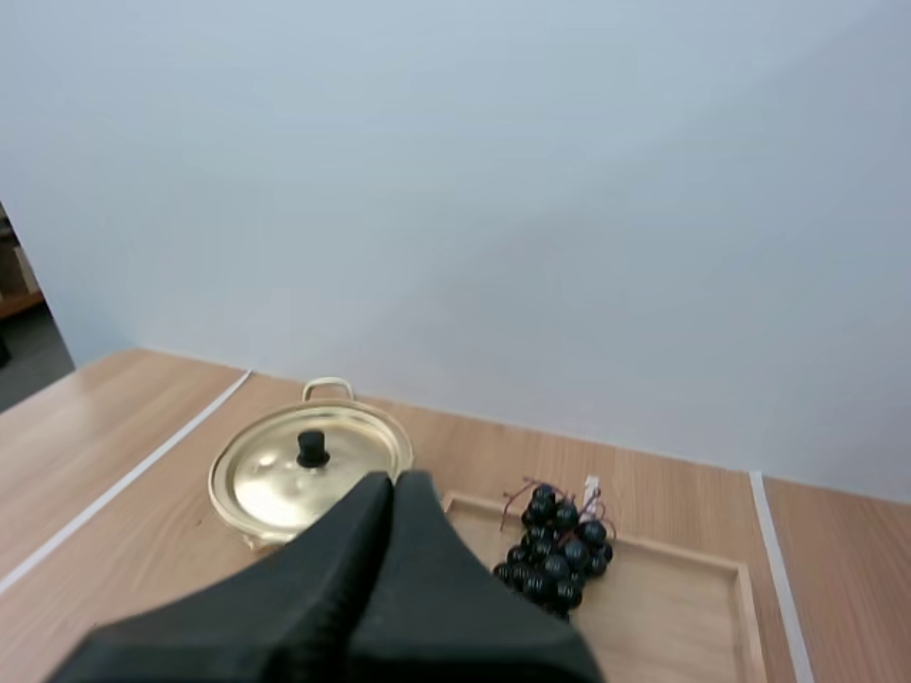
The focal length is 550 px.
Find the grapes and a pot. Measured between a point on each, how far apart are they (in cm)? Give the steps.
Grapes: pixel (558, 555), depth ≈ 41.3 cm
Pot: pixel (285, 477), depth ≈ 45.3 cm
Offset in the image plane ≈ 22.3 cm
Depth offset = 45.3 − 41.3 = 4.0 cm
Distance = √(offset in the image plane² + depth offset²) = √(22.3² + 4.0²) = 22.7 cm
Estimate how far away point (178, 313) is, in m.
0.719
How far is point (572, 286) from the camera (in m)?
0.539
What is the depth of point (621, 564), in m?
0.464
